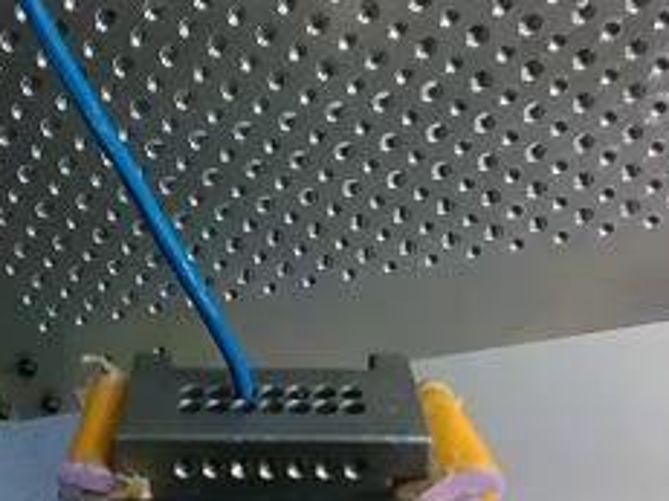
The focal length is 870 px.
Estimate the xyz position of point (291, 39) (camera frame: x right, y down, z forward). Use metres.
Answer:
(-0.017, -0.084, 0.349)

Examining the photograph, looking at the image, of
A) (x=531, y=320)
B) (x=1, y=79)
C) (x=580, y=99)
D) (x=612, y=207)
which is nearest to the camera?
(x=1, y=79)

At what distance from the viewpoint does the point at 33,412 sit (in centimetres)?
47.9

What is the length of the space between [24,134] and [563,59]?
227mm

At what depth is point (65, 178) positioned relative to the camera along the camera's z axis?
0.384m

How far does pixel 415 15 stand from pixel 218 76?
3.22 inches

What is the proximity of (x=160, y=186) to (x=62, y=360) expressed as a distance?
13.0 cm

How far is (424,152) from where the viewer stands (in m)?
0.386

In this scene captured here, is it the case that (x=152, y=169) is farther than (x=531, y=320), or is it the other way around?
(x=531, y=320)

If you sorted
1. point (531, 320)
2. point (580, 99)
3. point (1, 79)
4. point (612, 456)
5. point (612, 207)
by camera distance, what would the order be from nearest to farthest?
point (1, 79) → point (580, 99) → point (612, 207) → point (531, 320) → point (612, 456)

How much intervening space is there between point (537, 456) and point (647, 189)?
0.429 m

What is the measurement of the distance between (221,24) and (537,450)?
0.553 metres

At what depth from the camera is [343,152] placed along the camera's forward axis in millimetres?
388

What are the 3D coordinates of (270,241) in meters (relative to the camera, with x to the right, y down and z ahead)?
(-0.030, -0.004, 0.415)

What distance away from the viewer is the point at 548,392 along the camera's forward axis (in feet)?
2.448

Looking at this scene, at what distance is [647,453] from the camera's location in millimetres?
764

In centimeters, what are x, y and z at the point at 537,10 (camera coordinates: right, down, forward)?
(7.8, -9.2, 34.8)

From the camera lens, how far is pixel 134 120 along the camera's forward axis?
14.47 inches

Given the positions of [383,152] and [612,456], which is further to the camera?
[612,456]

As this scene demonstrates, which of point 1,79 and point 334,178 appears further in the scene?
point 334,178

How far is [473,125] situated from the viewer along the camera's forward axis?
0.380 m

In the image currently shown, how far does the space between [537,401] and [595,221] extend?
36.7 centimetres

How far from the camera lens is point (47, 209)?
1.310ft
